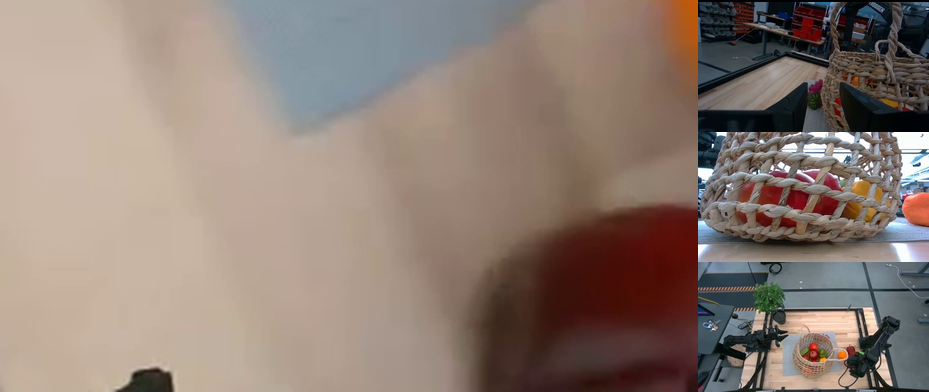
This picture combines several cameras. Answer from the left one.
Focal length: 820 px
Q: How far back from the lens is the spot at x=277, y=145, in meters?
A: 0.21 m.
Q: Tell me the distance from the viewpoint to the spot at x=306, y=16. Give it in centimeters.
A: 20 cm.
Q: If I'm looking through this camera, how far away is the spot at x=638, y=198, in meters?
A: 0.19 m.
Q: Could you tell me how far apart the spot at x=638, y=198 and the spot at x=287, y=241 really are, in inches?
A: 3 in.
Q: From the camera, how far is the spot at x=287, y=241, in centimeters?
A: 21 cm.
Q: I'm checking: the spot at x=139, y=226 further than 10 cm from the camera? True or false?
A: True.
